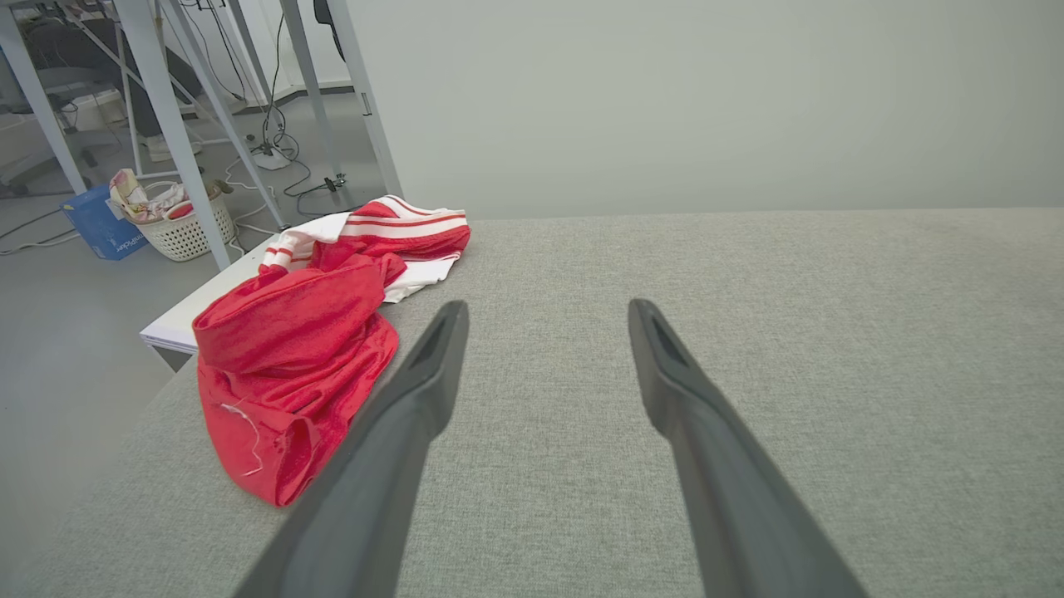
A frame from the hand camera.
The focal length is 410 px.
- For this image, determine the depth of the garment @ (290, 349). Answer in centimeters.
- 26.0 cm
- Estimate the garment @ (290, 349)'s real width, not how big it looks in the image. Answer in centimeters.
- 10.8 cm
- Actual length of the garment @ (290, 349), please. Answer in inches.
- 9.4 in
